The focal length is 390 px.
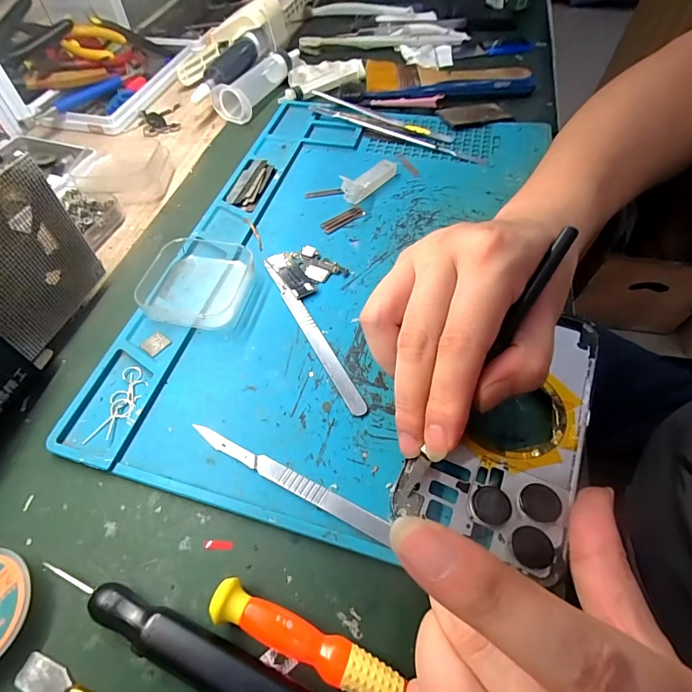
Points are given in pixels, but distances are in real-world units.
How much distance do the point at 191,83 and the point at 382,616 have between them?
0.52 meters

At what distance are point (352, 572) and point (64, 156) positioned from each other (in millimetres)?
417

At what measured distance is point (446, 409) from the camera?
163 mm

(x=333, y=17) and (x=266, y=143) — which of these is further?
(x=333, y=17)

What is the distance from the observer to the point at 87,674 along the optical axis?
0.443 feet

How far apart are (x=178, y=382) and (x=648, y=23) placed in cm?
117.7

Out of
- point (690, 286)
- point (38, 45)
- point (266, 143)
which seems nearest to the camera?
point (266, 143)

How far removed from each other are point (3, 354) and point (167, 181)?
0.691 feet

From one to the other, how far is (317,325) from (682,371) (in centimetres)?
50.1

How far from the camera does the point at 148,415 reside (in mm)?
198

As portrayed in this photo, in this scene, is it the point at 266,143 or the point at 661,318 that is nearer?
the point at 266,143

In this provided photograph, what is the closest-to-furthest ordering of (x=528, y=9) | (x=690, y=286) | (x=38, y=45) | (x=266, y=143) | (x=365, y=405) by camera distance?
(x=365, y=405) < (x=266, y=143) < (x=38, y=45) < (x=528, y=9) < (x=690, y=286)

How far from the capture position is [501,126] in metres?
0.37

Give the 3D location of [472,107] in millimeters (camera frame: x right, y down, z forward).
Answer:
(114, -220, 387)

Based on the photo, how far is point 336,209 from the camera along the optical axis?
0.30 meters

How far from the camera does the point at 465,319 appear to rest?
0.537ft

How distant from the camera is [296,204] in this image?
1.001ft

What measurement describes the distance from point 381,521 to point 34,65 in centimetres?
54.5

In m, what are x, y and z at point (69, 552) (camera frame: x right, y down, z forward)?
(-0.126, 0.093, 0.160)

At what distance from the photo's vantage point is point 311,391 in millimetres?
211

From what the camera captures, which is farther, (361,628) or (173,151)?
(173,151)

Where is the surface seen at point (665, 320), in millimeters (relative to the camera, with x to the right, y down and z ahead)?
(862, -62, 1145)

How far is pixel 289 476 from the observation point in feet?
0.59
